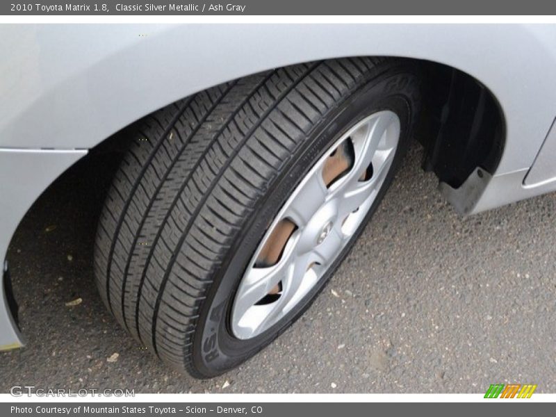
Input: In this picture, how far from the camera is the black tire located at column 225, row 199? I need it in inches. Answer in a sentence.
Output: The depth of the black tire located at column 225, row 199 is 57.9 in.
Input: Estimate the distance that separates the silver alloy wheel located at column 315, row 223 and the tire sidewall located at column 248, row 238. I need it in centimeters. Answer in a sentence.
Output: Measured in 3D, the distance from the silver alloy wheel located at column 315, row 223 to the tire sidewall located at column 248, row 238 is 19.7 cm.
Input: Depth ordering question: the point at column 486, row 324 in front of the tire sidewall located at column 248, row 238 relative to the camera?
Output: No
